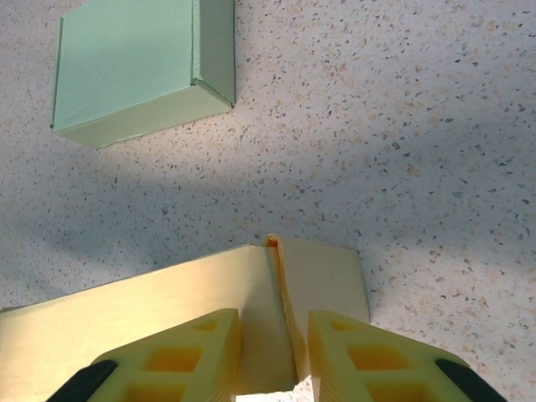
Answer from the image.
The green box at (146,66), relative to the gripper: left side or right side? Tell me briefly. -> The green box at (146,66)? left.
pointing at the paper box at (276,280): required horizontal and vertical move
Answer in a sentence. -> Move the gripper 0 centimetres right and 1 centimetre up.
How far must the end effector move forward until its tips are level with the green box at (146,66)? Tell me briefly. -> About 17 centimetres.
